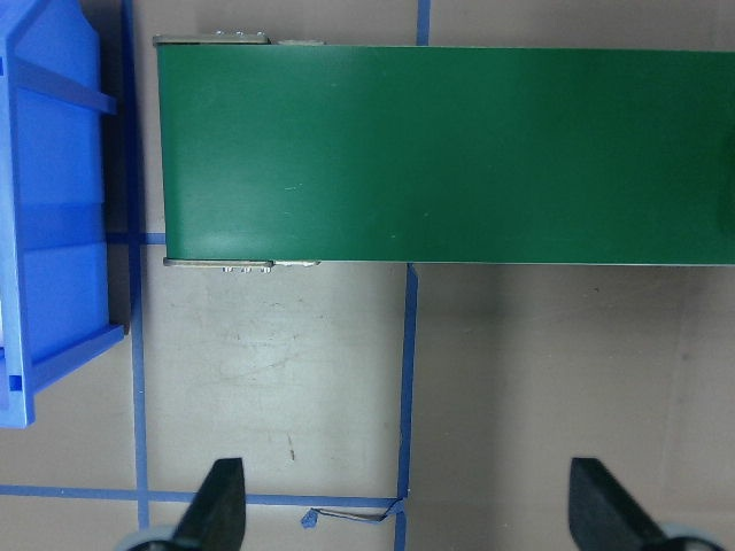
### how far pixel column 115, row 140 from pixel column 525, row 91
[A] 21.0 inches
[B] 8.0 inches
[C] 13.0 inches
C

### Who's farther from the camera here, pixel column 176, row 464 or pixel column 484, row 240?
[A] pixel column 484, row 240
[B] pixel column 176, row 464
B

### i need the depth for pixel column 521, row 432
[A] 19.0 inches
[B] 33.6 inches
[C] 6.1 inches
[D] 10.7 inches
A

